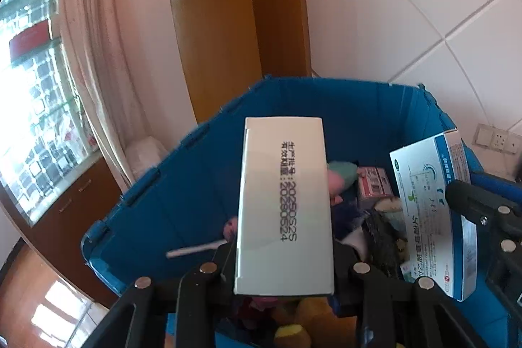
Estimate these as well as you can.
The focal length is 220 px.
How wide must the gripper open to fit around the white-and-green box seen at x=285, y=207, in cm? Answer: Roughly 3.5 centimeters.
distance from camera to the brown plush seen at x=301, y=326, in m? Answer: Roughly 0.190 meters.
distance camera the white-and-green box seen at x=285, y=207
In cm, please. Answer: Roughly 8.2 centimeters.
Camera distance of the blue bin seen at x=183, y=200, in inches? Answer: Roughly 11.0 inches.
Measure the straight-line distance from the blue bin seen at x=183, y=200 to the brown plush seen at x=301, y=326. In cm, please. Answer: Roughly 21.9 centimeters.
